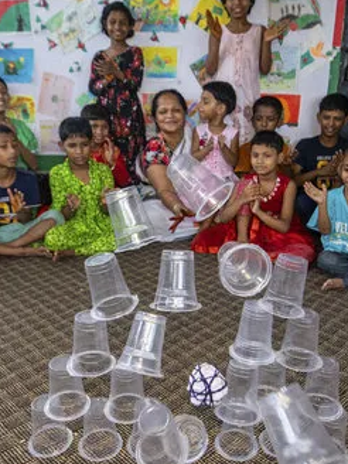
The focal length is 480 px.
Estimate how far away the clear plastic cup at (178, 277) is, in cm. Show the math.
Edge pixels: (175, 249), (175, 313)
Physical span ≈ 32.9 cm
Span in the image = 313 - 249 = 64 px
Depth = focal length * physical span / span in the image = 480 * 32.9 / 64 = 246.8 cm
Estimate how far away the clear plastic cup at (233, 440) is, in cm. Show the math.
Edge pixels: (213, 443), (258, 443)
Physical span ≈ 15.0 cm
Span in the image = 258 - 213 = 45 px
Depth = focal length * physical span / span in the image = 480 * 15.0 / 45 = 160.0 cm
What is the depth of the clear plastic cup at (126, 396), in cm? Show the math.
Edge pixels: (123, 369), (123, 424)
Physical span ≈ 20.0 cm
Span in the image = 424 - 369 = 55 px
Depth = focal length * physical span / span in the image = 480 * 20.0 / 55 = 174.5 cm
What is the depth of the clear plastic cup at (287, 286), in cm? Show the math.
Edge pixels: (284, 253), (284, 319)
Physical span ≈ 32.9 cm
Span in the image = 319 - 253 = 66 px
Depth = focal length * physical span / span in the image = 480 * 32.9 / 66 = 239.3 cm
